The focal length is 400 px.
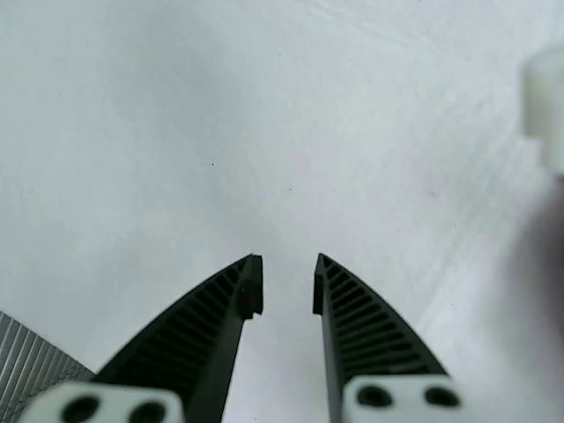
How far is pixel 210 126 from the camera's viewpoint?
0.865ft

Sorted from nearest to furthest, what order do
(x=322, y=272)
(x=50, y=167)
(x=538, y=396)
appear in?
(x=322, y=272)
(x=538, y=396)
(x=50, y=167)

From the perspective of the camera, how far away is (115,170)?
280mm

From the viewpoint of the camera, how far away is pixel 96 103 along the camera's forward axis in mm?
281

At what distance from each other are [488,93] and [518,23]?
41 mm

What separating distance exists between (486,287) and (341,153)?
0.376 ft

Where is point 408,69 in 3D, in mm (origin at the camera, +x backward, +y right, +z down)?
(-235, 75, -84)

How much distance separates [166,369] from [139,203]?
20.9 centimetres

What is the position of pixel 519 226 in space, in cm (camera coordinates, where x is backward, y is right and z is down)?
(-22.6, 13.4, 0.8)

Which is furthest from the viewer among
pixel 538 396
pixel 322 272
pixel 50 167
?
pixel 50 167

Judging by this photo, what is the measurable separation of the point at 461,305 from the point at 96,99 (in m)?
0.28

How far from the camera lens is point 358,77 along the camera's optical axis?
0.24 metres

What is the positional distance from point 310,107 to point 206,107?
0.07 m

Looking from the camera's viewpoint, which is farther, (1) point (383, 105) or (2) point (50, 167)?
(2) point (50, 167)

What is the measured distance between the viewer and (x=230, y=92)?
260mm

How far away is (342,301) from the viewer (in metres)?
0.11

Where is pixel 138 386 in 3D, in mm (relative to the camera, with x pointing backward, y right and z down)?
(-81, -29, 35)

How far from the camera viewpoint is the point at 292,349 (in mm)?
258

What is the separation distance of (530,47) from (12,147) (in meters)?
0.35

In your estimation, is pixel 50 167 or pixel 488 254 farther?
pixel 50 167

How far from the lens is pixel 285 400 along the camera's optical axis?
25.9cm

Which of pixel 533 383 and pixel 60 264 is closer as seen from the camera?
pixel 533 383

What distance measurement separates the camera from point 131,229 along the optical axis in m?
0.28
